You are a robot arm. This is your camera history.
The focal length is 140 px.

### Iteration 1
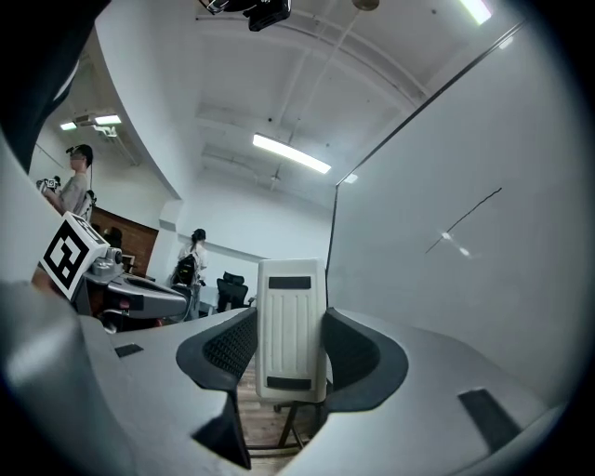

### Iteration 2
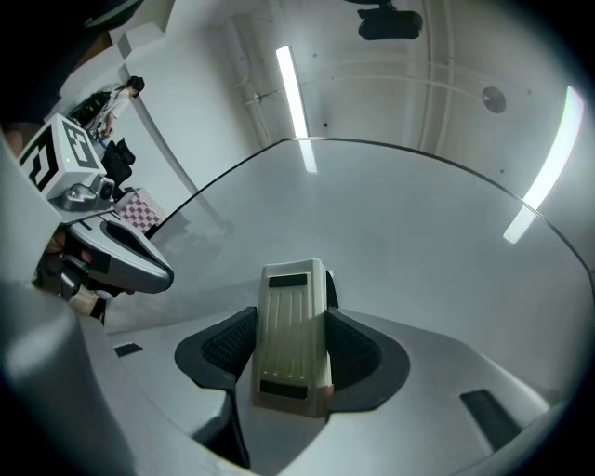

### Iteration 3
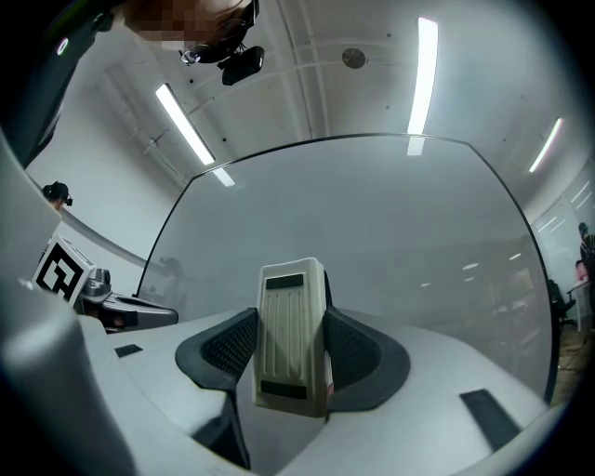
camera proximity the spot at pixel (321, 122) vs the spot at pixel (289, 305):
the spot at pixel (289, 305)
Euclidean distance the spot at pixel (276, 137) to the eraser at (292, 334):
257 cm
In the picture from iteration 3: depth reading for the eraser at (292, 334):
9 cm
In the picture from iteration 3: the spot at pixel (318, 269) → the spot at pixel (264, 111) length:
242 cm
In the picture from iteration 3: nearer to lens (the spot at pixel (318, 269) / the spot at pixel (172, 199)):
the spot at pixel (318, 269)
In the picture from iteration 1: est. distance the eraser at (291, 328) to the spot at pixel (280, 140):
289 cm
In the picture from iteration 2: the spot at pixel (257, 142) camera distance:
259 cm
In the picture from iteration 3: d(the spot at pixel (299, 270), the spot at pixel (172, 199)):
346 cm
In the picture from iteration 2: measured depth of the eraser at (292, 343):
9 cm
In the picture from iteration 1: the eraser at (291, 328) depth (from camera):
9 cm
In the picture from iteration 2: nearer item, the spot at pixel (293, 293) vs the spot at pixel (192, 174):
the spot at pixel (293, 293)
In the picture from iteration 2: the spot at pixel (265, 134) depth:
247 cm
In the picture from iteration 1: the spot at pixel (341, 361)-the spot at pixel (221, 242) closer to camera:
the spot at pixel (341, 361)
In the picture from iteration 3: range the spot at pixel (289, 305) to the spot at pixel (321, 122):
233 cm
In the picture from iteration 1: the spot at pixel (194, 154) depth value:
225 cm
